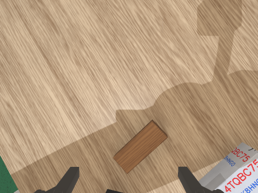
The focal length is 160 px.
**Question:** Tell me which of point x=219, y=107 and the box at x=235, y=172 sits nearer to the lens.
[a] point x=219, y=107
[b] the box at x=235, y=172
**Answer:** [b]

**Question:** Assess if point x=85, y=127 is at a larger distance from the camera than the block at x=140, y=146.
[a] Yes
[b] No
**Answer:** [a]

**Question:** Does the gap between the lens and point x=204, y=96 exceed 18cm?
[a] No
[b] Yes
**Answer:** [b]

